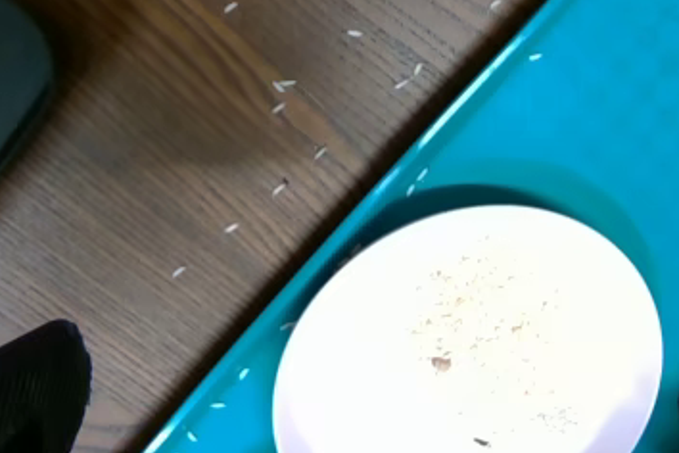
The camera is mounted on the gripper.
Q: Q: in the gripper frame, how should the end effector translate to align with the round white plate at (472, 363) (inches)?
A: 1.6 right; 6.2 down
Q: What distance is the teal tray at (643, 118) from the robot's fingertips (inches)? Leave out the unit.
A: 9.3
Q: distance from camera to the round white plate (inches)? Leave out the unit.
A: 11.8
